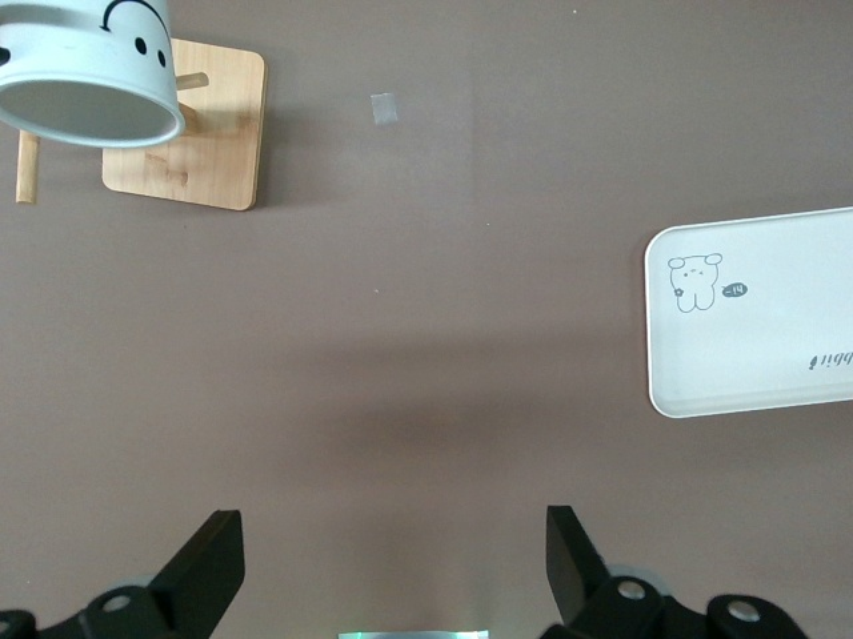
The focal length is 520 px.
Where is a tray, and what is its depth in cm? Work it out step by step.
Location: (767, 360)
Edges: (743, 220), (761, 407)
Size in pixels = √((761 - 743)² + (407 - 220)²) = 188 px
Real size ≈ 21.7 cm
Depth = focal length × real size / size in pixels = 520 × 21.7 / 188 = 60.0 cm
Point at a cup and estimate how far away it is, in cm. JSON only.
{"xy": [88, 77], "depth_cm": 25.9}
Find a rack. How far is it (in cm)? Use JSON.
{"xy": [199, 148], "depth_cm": 53.7}
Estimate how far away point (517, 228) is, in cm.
56.1
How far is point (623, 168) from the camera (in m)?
0.55
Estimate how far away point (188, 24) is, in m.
0.52
